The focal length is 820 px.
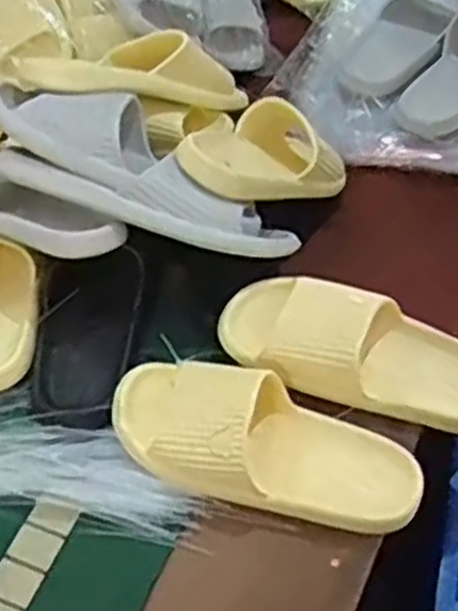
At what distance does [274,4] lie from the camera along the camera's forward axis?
1.092 metres

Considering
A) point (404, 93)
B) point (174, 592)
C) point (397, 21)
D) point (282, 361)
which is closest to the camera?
point (174, 592)

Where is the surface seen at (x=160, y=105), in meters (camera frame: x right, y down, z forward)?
(-0.071, -0.209, 0.858)

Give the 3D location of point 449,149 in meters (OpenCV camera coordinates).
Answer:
(0.253, -0.180, 0.923)

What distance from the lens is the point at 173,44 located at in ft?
2.780

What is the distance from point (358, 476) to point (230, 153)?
1.079 ft

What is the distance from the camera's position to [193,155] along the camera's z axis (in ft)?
2.440

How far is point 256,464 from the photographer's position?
673mm

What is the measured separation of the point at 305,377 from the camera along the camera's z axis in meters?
0.720

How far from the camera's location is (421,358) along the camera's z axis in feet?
2.396

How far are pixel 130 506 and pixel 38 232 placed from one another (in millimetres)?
266

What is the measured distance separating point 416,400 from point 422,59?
1.606 feet

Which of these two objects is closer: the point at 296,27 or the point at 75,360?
the point at 75,360

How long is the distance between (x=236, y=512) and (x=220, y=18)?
0.620 m

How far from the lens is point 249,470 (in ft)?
2.148

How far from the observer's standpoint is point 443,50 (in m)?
1.008

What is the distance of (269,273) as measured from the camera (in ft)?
2.568

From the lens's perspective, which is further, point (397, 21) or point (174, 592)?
point (397, 21)

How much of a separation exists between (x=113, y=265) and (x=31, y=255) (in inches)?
3.38

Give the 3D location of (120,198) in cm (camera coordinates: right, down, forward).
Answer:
(-9.7, -9.6, 74.0)

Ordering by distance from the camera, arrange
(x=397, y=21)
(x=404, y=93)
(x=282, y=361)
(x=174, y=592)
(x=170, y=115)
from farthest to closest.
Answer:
(x=397, y=21)
(x=404, y=93)
(x=170, y=115)
(x=282, y=361)
(x=174, y=592)

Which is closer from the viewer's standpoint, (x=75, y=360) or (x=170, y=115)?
(x=75, y=360)

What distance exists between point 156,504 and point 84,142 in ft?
1.056
